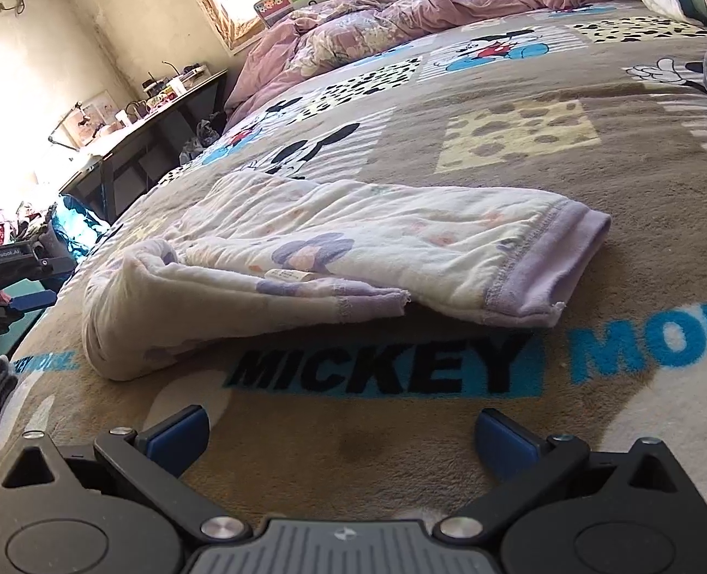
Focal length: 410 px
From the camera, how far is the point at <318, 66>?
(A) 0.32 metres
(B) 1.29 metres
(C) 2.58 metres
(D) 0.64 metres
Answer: B
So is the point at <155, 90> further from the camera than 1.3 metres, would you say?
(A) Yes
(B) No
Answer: A
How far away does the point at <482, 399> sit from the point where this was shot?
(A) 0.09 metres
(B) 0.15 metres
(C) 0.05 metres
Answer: B
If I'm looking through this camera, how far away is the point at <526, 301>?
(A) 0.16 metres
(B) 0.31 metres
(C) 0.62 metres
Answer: A
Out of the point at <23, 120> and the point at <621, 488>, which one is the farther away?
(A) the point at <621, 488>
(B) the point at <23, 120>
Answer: B
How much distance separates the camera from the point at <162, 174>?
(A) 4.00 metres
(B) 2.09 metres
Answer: B
